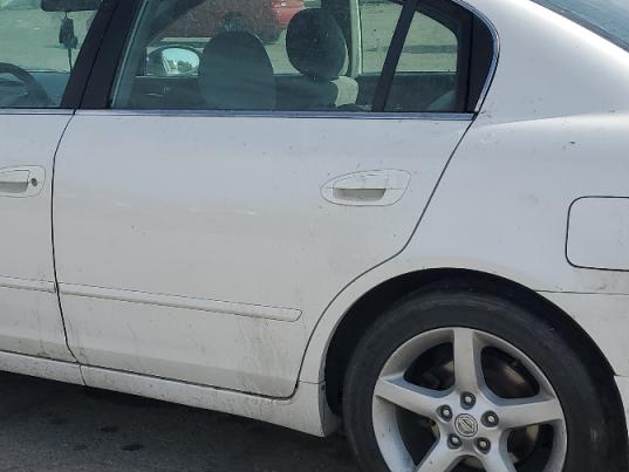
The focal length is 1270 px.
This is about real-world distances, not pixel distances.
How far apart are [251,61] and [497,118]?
2.75ft

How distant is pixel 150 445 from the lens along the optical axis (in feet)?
13.7

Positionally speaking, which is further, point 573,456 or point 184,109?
point 184,109

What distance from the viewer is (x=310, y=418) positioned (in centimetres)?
357

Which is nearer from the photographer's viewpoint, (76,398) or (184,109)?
(184,109)

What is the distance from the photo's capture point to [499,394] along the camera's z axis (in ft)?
11.0

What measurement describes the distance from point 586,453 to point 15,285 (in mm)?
1829

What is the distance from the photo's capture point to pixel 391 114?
3.39 metres

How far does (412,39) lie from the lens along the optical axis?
11.3ft

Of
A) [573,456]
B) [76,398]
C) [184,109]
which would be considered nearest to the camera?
[573,456]

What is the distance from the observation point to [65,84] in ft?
12.9

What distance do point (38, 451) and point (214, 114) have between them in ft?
4.31

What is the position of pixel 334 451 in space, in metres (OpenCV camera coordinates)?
(0.07, 0.71, 4.13)

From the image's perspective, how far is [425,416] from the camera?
336 cm

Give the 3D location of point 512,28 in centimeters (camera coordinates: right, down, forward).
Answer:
(51, -54, 332)

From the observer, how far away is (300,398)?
3550mm

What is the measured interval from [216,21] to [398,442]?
1.36 m

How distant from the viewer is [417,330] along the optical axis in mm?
3288

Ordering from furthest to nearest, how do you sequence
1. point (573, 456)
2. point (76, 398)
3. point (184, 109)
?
point (76, 398)
point (184, 109)
point (573, 456)

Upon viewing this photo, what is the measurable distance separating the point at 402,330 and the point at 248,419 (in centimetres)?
117

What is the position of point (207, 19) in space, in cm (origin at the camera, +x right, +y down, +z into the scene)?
(-32, -64, 381)

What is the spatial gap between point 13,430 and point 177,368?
0.91 metres

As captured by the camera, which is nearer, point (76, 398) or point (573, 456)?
point (573, 456)
